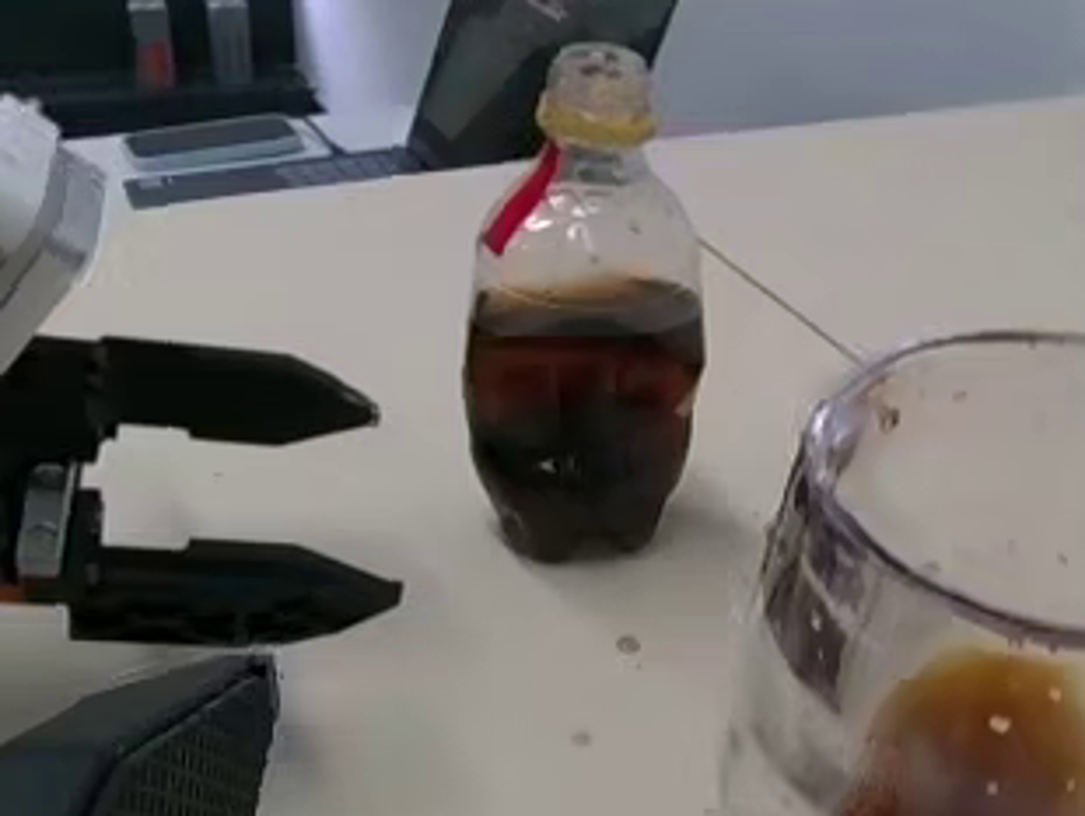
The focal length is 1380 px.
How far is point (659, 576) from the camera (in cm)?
41.1
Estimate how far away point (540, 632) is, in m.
0.389
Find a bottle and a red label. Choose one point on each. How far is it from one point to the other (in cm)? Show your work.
Bottle: pixel (582, 376), depth ≈ 37.5 cm
Red label: pixel (519, 208), depth ≈ 36.5 cm
Difference across the image ≈ 4.7 cm
Depth difference = 37.5 − 36.5 = 1.0 cm
Total distance = √(difference across the image² + depth difference²) = √(4.7² + 1.0²) = 4.8 cm
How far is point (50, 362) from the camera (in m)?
0.307
